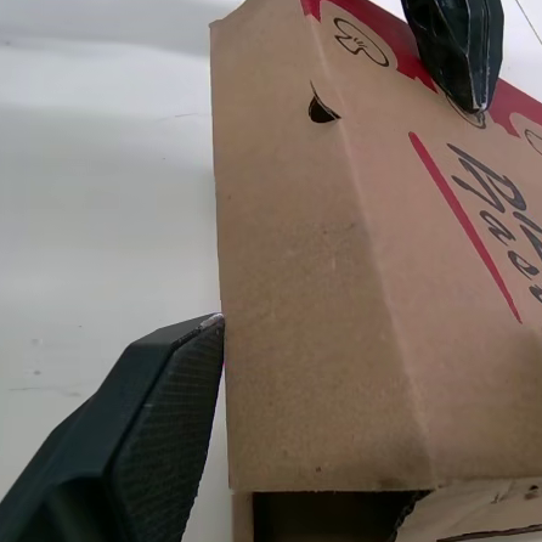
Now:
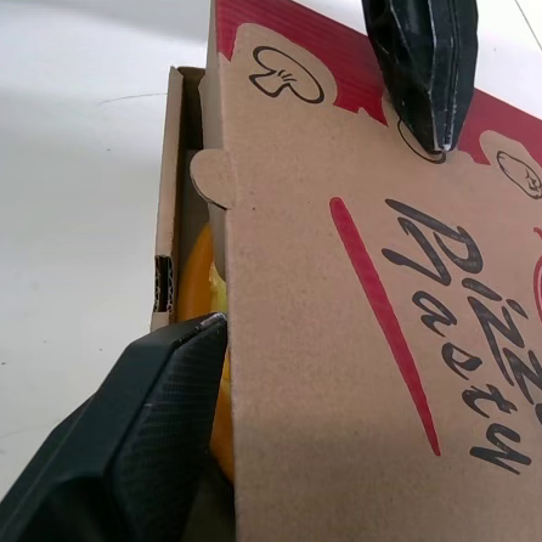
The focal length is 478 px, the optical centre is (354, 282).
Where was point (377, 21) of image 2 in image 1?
moved
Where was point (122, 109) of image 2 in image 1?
[176, 125]
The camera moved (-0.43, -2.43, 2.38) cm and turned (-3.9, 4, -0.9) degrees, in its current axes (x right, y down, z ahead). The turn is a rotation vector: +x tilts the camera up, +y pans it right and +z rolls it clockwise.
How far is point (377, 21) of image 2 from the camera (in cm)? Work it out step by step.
In image 1: it moved, so can't triangulate
Depth by eye ≈ 14.6 cm
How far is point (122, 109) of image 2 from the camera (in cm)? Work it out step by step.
In image 1: (176, 125)
Lens distortion: small
Without the rotation = (176, 125) rotated by (3.9, -4, 0.9) degrees = (135, 80)
Parallax in y = 80 - 109 = -29 px
Pixels from centre = 80 - 282 = -202 px
Depth = (focal length * move down - pixels from centre * move ahead) / parallax = (478 * (-2.43) - (-202) * 2.38) / (-29) = (-1161.54 - (-480.76)) / (-29) = -680.78 / (-29) = 23.5 cm
